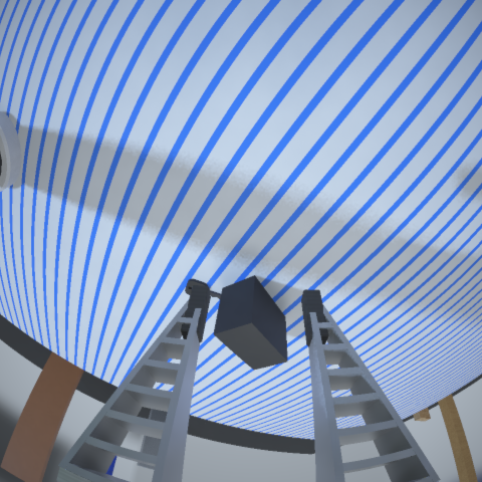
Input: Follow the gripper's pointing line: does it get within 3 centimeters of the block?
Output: no
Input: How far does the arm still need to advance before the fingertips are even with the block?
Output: 4.4 centimeters
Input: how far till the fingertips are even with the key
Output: 10.0 centimeters
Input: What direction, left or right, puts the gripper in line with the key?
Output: left
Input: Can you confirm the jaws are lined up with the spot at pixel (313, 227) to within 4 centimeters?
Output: no
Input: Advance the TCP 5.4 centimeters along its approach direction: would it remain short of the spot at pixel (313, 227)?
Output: yes
